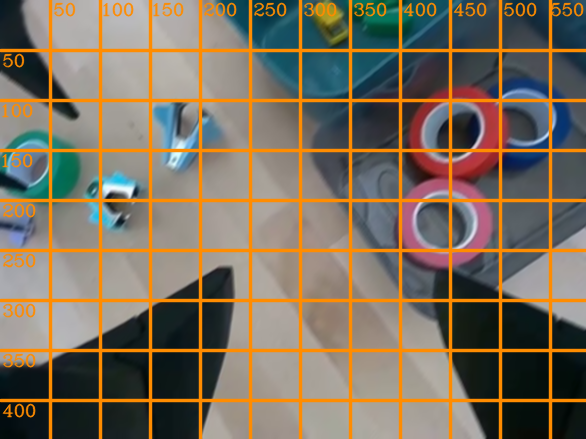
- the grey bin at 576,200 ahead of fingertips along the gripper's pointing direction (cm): 17.4
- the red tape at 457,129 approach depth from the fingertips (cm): 21.1
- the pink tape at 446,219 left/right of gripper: right
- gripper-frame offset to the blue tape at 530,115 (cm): right by 15.9, up by 2.4 and forward by 20.5
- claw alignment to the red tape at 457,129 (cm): right by 10.8 and up by 1.2
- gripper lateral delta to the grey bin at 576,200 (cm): right by 18.7
